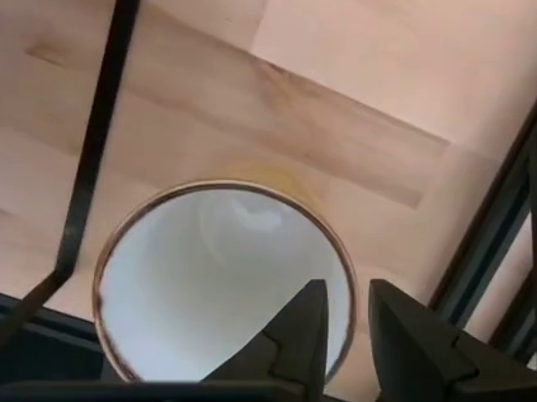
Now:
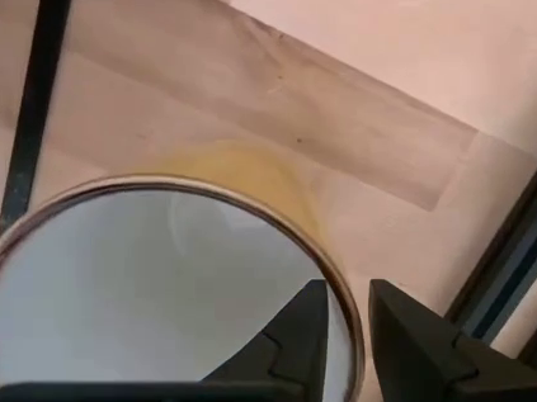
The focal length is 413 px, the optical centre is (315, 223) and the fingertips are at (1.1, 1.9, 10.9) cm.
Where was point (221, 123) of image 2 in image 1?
[245, 144]
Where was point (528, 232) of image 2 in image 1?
[492, 224]
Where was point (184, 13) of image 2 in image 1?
[214, 60]
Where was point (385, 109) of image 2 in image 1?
[374, 129]
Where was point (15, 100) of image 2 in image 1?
[81, 134]
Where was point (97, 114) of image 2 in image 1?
[145, 141]
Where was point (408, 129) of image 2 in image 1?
[393, 144]
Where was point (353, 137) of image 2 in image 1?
[350, 152]
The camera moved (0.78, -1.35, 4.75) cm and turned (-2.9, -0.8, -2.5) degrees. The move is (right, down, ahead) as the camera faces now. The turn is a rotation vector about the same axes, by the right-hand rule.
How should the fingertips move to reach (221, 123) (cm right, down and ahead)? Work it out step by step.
Match in image 1: (245, 144)
Lens distortion: small
Corrected for the turn = (245, 144) rotated by (2.9, 0.8, 2.5) degrees = (254, 119)
Parallax in x = 254 - 221 = 33 px
Pixels from centre = 254 - 315 = -61 px
Depth = (focal length * move right - pixels from centre * move ahead) / parallax = (413 * 0.78 - (-61) * 4.75) / 33 = (322.14 - (-289.75)) / 33 = 611.89 / 33 = 18.5 cm
Right of the camera = (x - centre x) * depth / focal length = (221 - 315) * 18.5 / 413 = -4.2 cm
Down from the camera = (y - centre y) * depth / focal length = (123 - 223) * 18.5 / 413 = -4.5 cm
Offset = (right, down, depth) - fingertips = (-4.2, -4.5, 18.5) - (1.1, 1.9, 10.9) = (-5.3, -6.4, 7.6) cm
Would the fingertips close on that exact spot? no
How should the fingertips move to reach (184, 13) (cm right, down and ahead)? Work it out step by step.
Match in image 1: (214, 60)
Lens distortion: small
Corrected for the turn = (214, 60) rotated by (2.9, 0.8, 2.5) degrees = (226, 32)
Parallax in x = 226 - 184 = 42 px
Pixels from centre = 226 - 315 = -89 px
Depth = (focal length * move right - pixels from centre * move ahead) / parallax = (413 * 0.78 - (-89) * 4.75) / 42 = (322.14 - (-422.75)) / 42 = 744.89 / 42 = 17.7 cm
Right of the camera = (x - centre x) * depth / focal length = (184 - 315) * 17.7 / 413 = -5.6 cm
Down from the camera = (y - centre y) * depth / focal length = (13 - 223) * 17.7 / 413 = -9.0 cm
Offset = (right, down, depth) - fingertips = (-5.6, -9.0, 17.7) - (1.1, 1.9, 10.9) = (-6.7, -10.9, 6.8) cm
Would the fingertips close on that exact spot? no
